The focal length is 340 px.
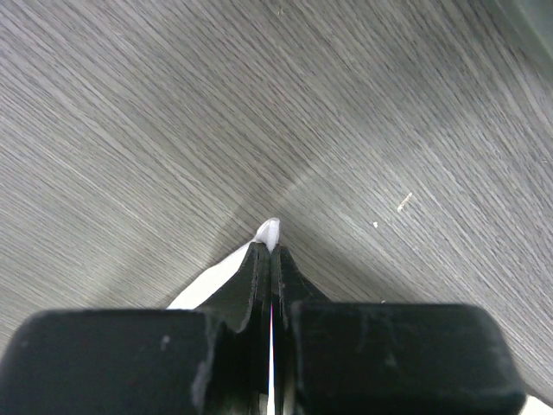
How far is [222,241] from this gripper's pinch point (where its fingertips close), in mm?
38

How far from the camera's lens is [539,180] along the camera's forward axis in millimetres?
156

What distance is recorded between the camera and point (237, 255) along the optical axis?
7.03 inches

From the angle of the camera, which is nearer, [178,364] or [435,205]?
[178,364]

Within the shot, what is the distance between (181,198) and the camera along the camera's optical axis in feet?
0.540

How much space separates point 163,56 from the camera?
0.433ft

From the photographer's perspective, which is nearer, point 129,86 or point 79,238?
point 129,86

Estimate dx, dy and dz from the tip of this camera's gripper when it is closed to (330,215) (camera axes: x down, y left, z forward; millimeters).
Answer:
(-15, -30, 19)

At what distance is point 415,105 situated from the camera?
0.140 meters

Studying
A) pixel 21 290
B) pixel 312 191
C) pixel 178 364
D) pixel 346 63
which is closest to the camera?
pixel 178 364

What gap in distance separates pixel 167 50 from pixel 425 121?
0.109 m

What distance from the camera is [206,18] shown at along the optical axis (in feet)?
0.409

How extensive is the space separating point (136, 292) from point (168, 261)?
0.033 m

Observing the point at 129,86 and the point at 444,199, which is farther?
the point at 444,199

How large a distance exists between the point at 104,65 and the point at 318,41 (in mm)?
85

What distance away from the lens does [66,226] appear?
0.174 m

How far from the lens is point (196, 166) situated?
15.6 cm

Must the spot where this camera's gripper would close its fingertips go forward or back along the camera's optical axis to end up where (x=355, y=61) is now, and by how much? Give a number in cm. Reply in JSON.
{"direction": "back", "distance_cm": 1.8}

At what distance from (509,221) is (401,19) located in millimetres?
113

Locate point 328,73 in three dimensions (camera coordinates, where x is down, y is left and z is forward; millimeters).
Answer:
(-54, -20, 134)

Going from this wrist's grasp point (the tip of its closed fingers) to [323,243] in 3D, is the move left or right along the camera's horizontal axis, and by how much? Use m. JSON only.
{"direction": "right", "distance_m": 0.027}

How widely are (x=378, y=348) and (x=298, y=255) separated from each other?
0.490 ft

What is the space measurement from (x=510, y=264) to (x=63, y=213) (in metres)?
0.236

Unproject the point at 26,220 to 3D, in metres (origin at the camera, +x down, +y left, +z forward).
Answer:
(0.005, 0.129, 0.172)

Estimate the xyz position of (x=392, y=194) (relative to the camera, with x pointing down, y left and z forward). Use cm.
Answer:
(-0.7, -5.5, 16.1)

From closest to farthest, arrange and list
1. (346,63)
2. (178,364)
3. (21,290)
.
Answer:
(178,364)
(346,63)
(21,290)

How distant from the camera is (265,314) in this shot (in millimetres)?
82
